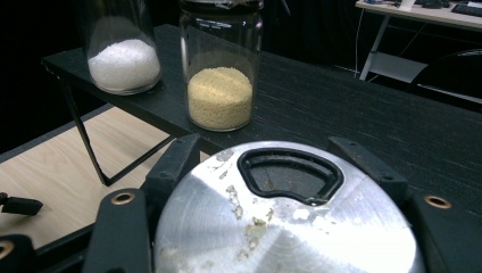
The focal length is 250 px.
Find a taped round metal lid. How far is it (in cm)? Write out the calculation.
Position in the image: (275, 209)
Edges: (165, 206), (396, 206)
Span in the image = 396 - 165 = 231 px
True span ≈ 6.1 cm
Distance from the camera = focal length × true span / span in the image = 250 × 6.1 / 231 = 6.6 cm
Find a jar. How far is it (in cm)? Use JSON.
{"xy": [219, 23], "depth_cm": 14.9}
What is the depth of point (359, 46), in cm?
192.6
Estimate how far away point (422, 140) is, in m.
0.210
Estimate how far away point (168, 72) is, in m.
0.279
